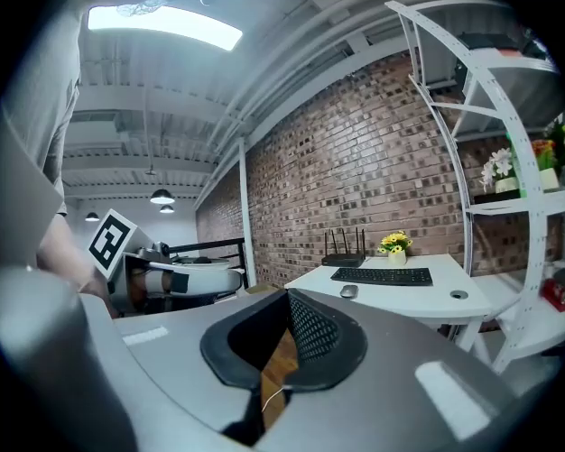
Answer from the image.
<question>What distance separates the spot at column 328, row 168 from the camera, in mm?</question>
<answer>Looks like 1065 mm.</answer>
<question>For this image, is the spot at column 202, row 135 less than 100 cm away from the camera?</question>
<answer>No</answer>
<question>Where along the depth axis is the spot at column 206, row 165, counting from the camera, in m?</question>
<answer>Approximately 3.099 m.</answer>
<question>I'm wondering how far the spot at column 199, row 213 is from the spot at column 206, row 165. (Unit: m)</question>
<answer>About 2.491 m apart.</answer>
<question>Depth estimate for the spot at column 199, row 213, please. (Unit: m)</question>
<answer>Estimated at 4.947 m.</answer>
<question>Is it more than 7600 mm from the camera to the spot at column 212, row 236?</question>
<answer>No</answer>
